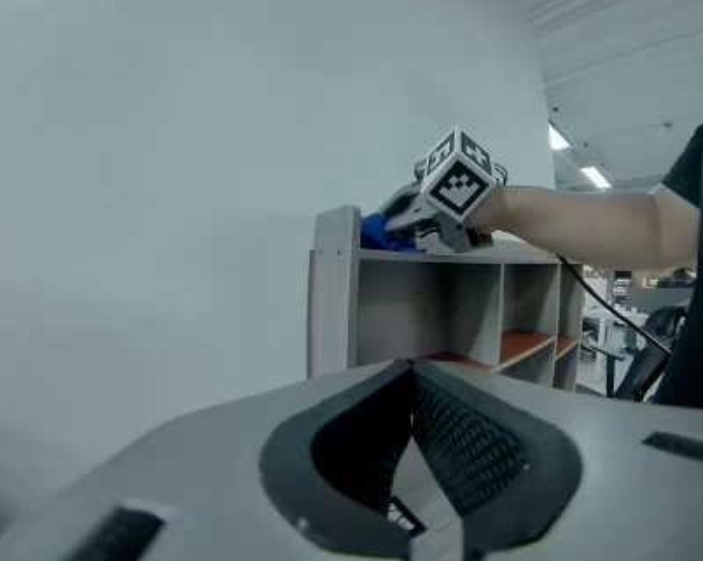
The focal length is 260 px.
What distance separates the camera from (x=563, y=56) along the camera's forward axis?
1126 mm

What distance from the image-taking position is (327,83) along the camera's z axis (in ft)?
1.26

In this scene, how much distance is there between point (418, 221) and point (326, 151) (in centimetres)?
20.1

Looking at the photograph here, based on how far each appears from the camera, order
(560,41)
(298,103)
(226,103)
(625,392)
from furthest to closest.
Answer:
1. (560,41)
2. (625,392)
3. (298,103)
4. (226,103)

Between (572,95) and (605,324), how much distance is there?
2.65 meters

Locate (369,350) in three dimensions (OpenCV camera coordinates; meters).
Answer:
(0.030, 0.125, 0.473)

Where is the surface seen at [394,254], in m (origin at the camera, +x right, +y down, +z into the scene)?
(0.052, -0.032, 0.321)

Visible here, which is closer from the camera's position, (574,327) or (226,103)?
(226,103)

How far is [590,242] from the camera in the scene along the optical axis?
0.25 metres

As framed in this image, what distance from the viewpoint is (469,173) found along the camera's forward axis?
24.7cm

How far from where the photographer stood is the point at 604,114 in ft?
5.26

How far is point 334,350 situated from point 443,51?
0.73m

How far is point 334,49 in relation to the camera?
14.83 inches

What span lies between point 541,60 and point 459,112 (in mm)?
1849

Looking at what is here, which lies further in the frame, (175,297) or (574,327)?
(574,327)

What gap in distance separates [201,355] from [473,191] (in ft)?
1.34

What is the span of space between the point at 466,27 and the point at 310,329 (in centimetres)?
92.8

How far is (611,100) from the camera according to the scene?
1.38m

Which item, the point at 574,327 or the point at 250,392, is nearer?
the point at 250,392

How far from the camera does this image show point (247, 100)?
1.097ft

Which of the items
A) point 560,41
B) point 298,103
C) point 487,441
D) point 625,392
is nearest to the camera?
point 487,441

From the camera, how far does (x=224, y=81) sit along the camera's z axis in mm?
314

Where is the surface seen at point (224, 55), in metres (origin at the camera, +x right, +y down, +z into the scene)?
(-0.210, -0.323, 0.304)
